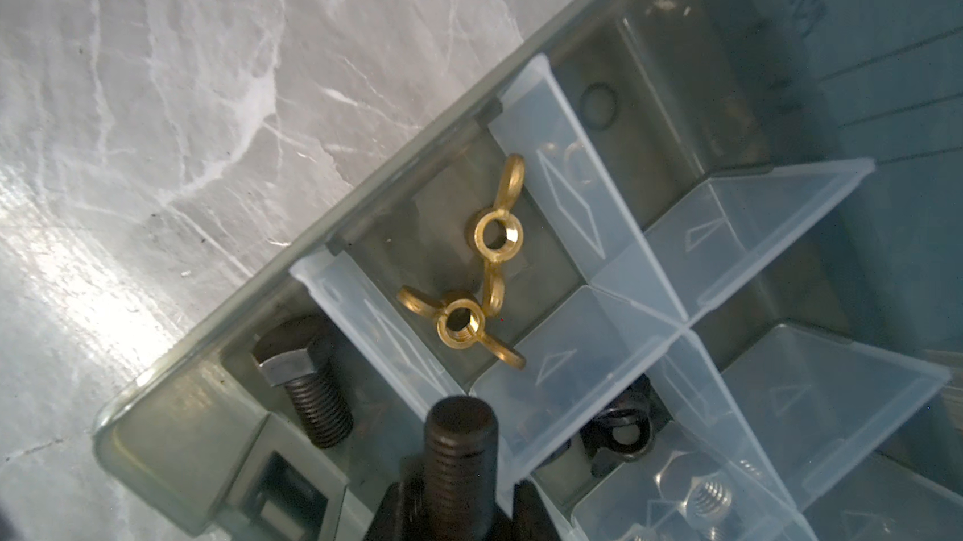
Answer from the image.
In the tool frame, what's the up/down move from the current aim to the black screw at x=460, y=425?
Looks like 31 mm up.
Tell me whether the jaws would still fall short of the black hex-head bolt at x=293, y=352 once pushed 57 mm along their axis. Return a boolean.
false
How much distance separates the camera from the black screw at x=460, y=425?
The camera is 74 mm from the black screw at x=460, y=425.
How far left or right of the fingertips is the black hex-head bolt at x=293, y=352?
Should be 48 mm left.
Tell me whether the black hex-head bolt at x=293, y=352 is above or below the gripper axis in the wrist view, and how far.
20 mm up in the tool frame.
